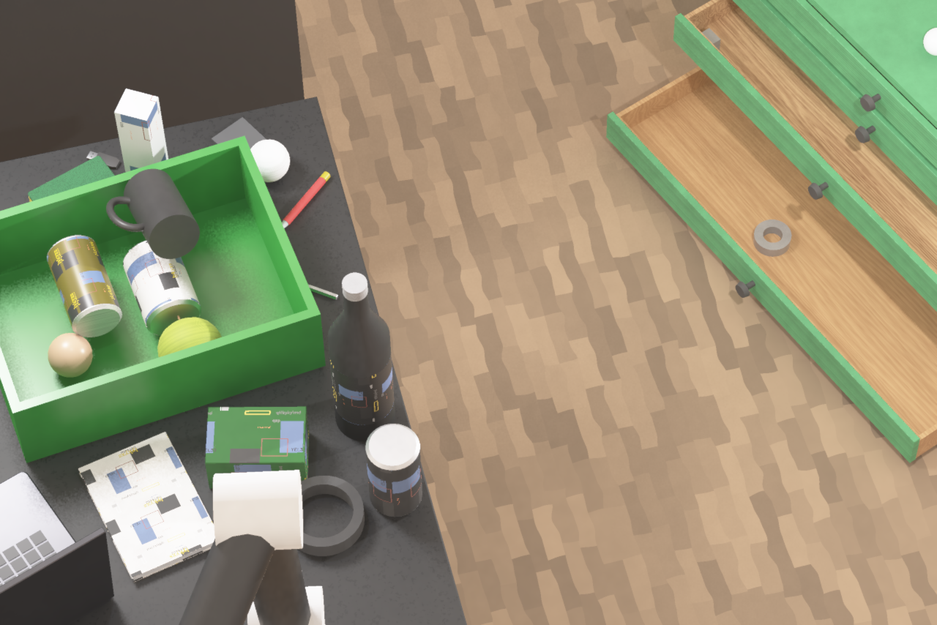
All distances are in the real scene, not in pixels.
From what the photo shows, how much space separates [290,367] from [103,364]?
0.803ft

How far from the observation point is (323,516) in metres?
3.64

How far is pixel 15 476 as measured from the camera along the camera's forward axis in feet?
12.01

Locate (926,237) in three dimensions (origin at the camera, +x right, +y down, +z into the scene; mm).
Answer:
(721, -118, 4600)

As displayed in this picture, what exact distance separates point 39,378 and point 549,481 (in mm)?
1078

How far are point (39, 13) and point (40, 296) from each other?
436 millimetres

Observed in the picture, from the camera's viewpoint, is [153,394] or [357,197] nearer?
[153,394]

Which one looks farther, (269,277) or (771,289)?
(771,289)

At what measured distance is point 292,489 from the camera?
2957 mm

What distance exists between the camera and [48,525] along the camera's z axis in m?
3.62

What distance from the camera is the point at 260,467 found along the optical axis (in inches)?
142.33

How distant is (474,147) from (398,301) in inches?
13.19

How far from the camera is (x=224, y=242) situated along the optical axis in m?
3.86

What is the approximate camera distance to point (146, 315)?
12.262 ft

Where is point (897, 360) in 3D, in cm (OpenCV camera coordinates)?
(68.5, 7.7, 466.6)

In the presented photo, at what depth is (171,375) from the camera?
11.960 ft

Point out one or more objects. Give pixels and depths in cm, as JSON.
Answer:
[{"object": "mug", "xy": [157, 214], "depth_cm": 370.4}, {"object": "can", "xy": [394, 470], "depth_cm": 353.5}]

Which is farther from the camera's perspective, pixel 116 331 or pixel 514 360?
pixel 514 360
